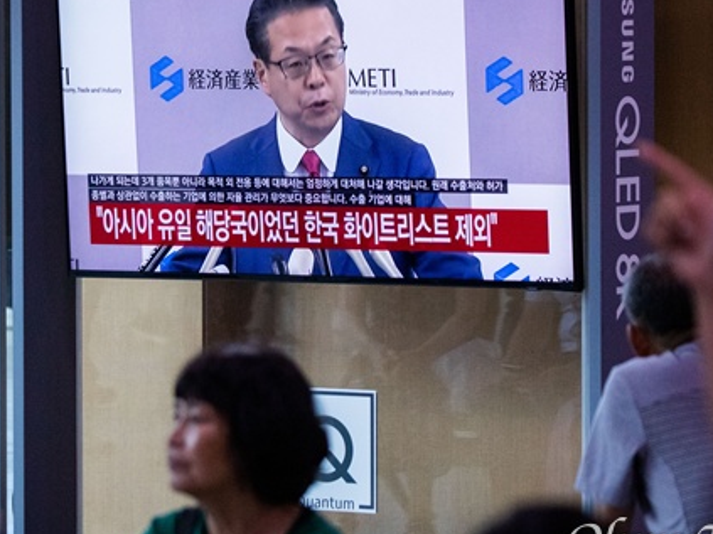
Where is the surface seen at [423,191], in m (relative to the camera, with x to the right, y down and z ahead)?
(0.20, -0.23, 9.33)

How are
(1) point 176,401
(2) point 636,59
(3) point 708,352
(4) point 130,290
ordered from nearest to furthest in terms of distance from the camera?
(3) point 708,352, (1) point 176,401, (2) point 636,59, (4) point 130,290

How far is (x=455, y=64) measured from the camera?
9.17 m

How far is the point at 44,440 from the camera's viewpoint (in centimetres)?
1008

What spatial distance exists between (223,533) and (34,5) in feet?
17.8

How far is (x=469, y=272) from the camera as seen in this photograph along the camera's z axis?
9334 mm

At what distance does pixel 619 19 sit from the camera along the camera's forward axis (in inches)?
348

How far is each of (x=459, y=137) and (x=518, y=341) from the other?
39.5 inches

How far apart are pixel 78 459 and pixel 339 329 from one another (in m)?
0.98

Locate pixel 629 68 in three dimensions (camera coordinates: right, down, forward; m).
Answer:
(0.78, -0.57, 8.88)

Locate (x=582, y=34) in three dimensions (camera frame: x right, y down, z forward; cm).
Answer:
(67, -69, 925)

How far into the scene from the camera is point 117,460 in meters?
10.7

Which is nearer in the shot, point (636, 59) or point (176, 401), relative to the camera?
point (176, 401)

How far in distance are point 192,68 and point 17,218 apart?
785 mm

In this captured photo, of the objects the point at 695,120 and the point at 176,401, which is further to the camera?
the point at 695,120

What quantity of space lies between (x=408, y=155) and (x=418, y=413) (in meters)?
1.18

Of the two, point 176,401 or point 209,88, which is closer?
point 176,401

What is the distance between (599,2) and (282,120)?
1.22m

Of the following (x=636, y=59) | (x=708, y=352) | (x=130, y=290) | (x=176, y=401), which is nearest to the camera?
(x=708, y=352)

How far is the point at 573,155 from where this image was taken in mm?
9008

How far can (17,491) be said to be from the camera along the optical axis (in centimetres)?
995

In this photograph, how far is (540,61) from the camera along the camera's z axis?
9.05 m

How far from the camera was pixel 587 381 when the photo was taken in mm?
9105
